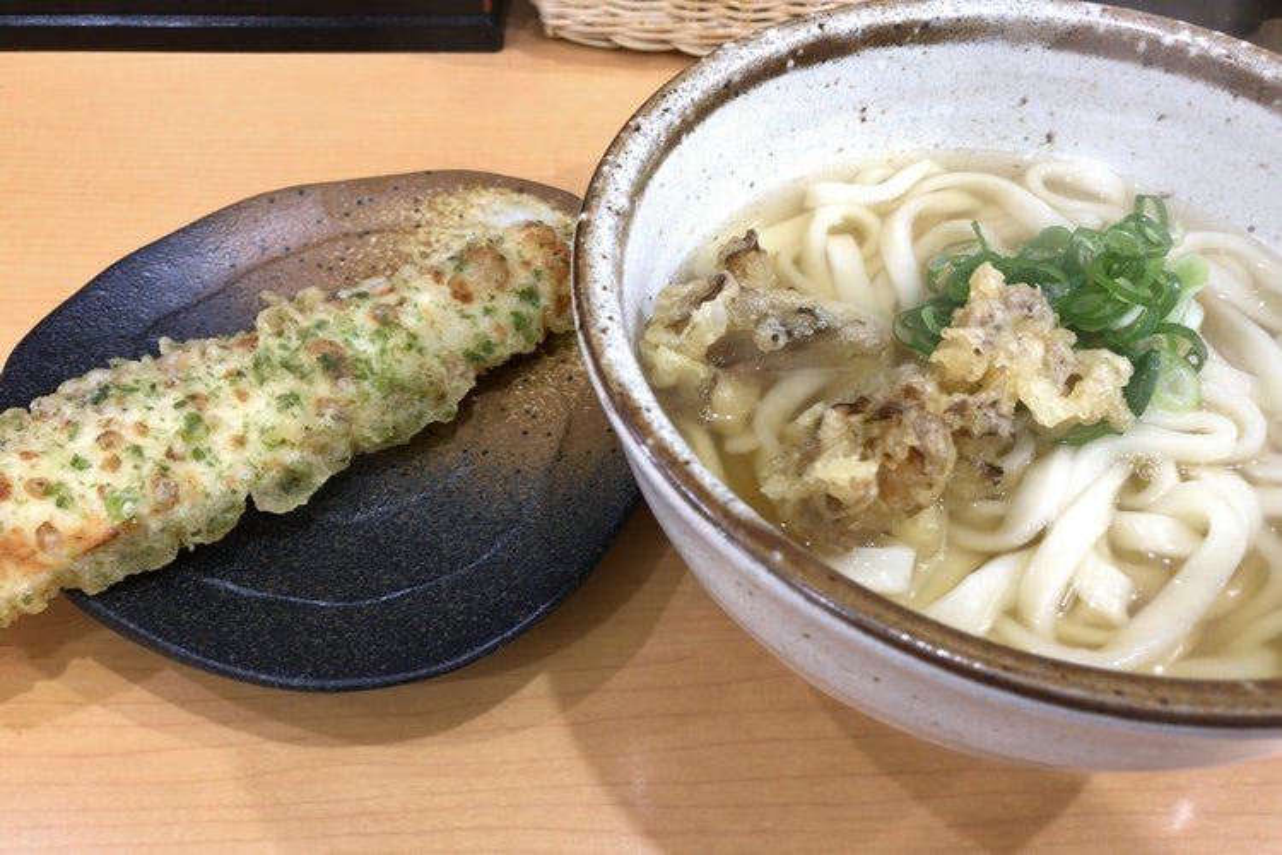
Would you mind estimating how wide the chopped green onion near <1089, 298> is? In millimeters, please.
63 mm
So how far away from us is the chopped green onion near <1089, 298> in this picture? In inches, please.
13.3 in
